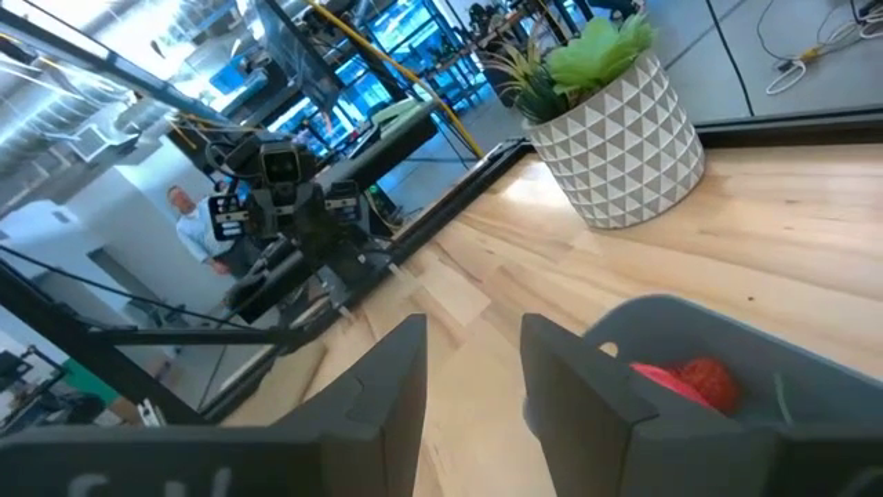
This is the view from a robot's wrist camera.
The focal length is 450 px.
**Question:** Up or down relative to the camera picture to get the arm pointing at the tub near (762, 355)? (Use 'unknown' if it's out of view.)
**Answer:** down

